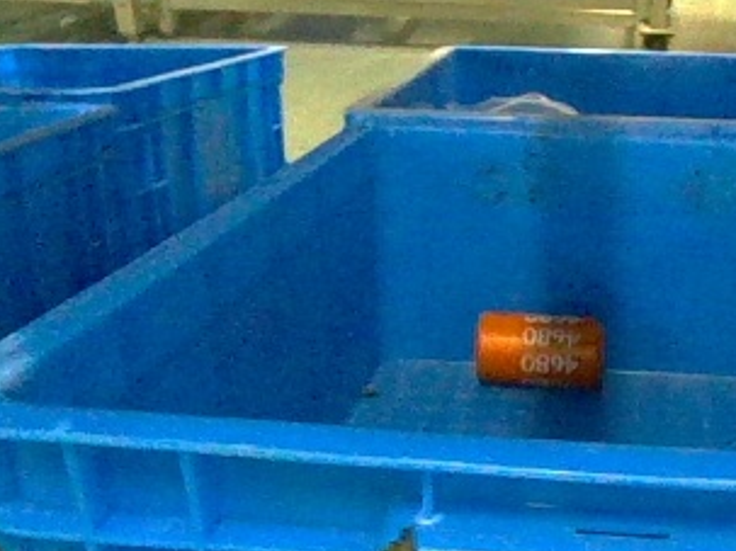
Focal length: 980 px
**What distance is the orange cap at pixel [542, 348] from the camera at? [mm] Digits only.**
591

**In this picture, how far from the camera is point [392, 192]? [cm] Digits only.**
62.0

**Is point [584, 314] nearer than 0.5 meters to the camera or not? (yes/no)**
no

